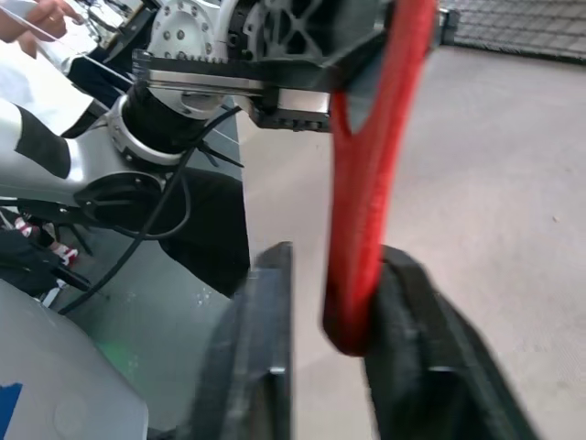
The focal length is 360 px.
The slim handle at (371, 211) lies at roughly 0.067 m from the camera.
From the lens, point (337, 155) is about 0.073 m away.
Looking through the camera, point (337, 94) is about 0.079 m away.
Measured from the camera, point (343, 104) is 0.075 m away.
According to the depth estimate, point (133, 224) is 0.324 m from the camera.
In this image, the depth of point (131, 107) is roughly 0.260 m.
